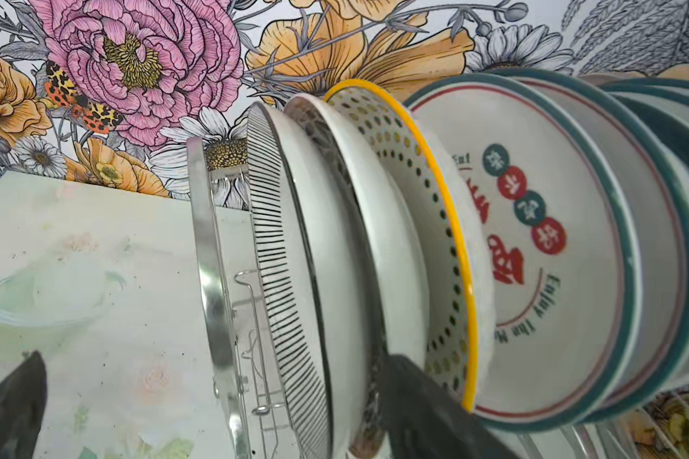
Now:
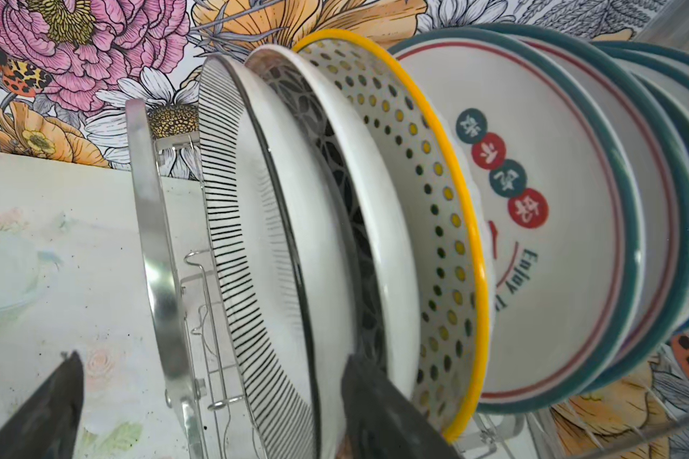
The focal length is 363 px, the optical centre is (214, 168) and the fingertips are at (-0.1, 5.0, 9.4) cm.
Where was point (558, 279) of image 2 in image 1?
[578, 304]
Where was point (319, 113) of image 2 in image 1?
[339, 151]
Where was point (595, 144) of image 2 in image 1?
[595, 180]
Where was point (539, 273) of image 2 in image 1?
[562, 298]
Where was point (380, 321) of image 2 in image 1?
[383, 326]
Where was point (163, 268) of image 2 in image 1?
[214, 275]
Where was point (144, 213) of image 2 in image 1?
[199, 230]
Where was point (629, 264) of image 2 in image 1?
[628, 293]
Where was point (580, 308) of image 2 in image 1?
[594, 331]
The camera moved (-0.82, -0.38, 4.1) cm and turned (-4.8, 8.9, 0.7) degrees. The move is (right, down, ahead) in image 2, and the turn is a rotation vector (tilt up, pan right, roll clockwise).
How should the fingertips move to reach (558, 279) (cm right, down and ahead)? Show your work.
In image 1: (578, 304)
Lens distortion: small
Without the rotation = (578, 304) rotated by (4.8, -8.9, -0.7) degrees = (474, 252)
Parallax in x = 474 - 558 = -84 px
Pixels from centre = 474 - 214 = 260 px
Depth = (focal length * move right - pixels from centre * move ahead) / parallax = (363 * (-0.82) - 260 * 4.1) / (-84) = (-297.66 - 1066) / (-84) = -1363.66 / (-84) = 16.2 cm
Right of the camera ~ 15.4 cm
Down from the camera ~ 4.6 cm
Offset = (right, down, depth) - fingertips = (15.4, 4.6, 16.2) - (-0.1, 5.0, 9.4) = (15.5, -0.4, 6.8) cm
Between the fingers? no
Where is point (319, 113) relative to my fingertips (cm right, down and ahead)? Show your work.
In image 1: (339, 151)
Lens distortion: small
Without the rotation = (339, 151) rotated by (4.8, -8.9, -0.7) degrees = (279, 120)
Parallax in x = 279 - 319 = -40 px
Pixels from centre = 279 - 214 = 65 px
Depth = (focal length * move right - pixels from centre * move ahead) / parallax = (363 * (-0.82) - 65 * 4.1) / (-40) = (-297.66 - 266.5) / (-40) = -564.16 / (-40) = 14.1 cm
Right of the camera = (x - centre x) * depth / focal length = (319 - 214) * 14.1 / 363 = 4.1 cm
Down from the camera = (y - centre y) * depth / focal length = (113 - 168) * 14.1 / 363 = -2.1 cm
Offset = (right, down, depth) - fingertips = (4.1, -2.1, 14.1) - (-0.1, 5.0, 9.4) = (4.2, -7.1, 4.7) cm
Between the fingers? no
